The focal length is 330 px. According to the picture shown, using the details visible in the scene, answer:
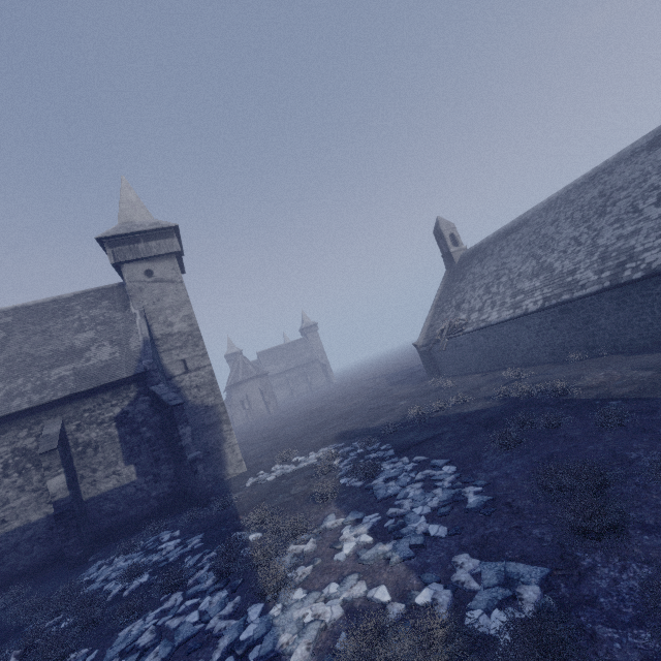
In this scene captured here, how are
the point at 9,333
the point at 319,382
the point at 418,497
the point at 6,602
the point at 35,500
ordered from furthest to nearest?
the point at 319,382
the point at 9,333
the point at 35,500
the point at 6,602
the point at 418,497

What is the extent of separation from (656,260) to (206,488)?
20.9 m

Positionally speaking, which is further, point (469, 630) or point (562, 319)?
point (562, 319)

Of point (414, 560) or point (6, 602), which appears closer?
point (414, 560)

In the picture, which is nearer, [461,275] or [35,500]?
[35,500]

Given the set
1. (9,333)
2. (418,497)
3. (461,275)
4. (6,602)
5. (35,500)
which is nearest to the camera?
(418,497)

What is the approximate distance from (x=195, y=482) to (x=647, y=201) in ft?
77.6

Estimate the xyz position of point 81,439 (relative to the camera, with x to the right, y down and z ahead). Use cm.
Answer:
(-1142, 499, 1513)

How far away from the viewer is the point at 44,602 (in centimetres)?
975

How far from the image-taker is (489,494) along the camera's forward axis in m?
7.34

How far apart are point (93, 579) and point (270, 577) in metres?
8.46

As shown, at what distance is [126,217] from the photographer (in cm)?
2055

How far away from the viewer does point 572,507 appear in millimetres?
5410

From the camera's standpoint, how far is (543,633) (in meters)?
3.75

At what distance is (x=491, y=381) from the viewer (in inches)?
720

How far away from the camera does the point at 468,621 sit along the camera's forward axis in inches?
173

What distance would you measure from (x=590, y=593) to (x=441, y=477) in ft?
15.2

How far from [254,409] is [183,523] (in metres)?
45.5

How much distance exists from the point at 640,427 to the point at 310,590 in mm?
8255

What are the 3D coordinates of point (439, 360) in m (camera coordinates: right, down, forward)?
(8.64, 2.42, 26.20)

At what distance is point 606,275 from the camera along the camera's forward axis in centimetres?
1448

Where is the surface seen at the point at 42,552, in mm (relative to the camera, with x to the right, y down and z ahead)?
(-12096, 9316, 13898)

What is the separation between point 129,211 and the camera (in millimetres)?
20797
